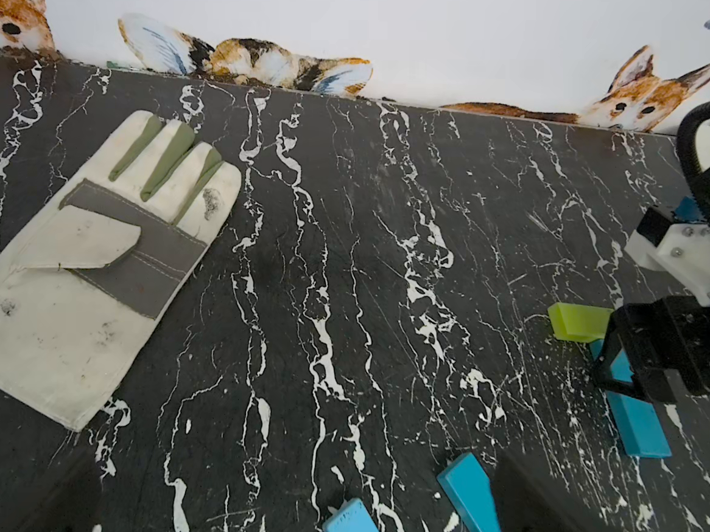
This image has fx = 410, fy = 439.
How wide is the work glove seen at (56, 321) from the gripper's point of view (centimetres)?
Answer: Roughly 13.3cm.
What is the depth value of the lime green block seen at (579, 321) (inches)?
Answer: Depth: 14.8in.
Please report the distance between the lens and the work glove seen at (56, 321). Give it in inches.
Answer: 11.7in or so.
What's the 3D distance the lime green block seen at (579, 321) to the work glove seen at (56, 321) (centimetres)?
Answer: It's about 44.3cm.
